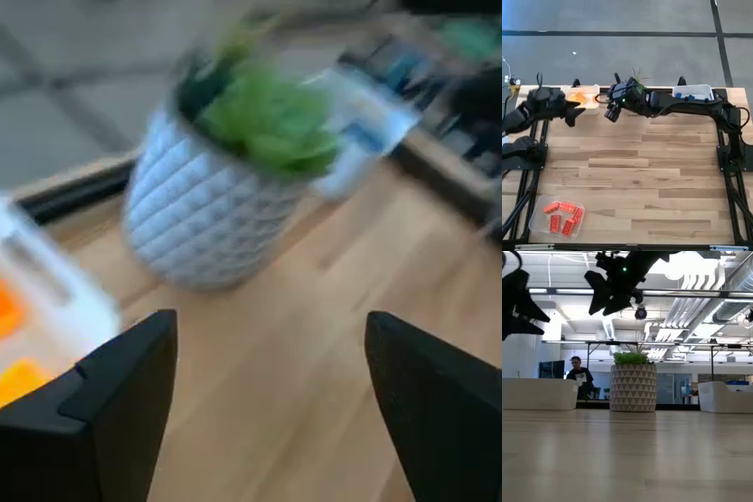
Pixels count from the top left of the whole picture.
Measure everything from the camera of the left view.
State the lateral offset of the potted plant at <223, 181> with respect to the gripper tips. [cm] left: 2.1
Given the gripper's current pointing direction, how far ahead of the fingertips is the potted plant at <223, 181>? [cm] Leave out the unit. 19.9
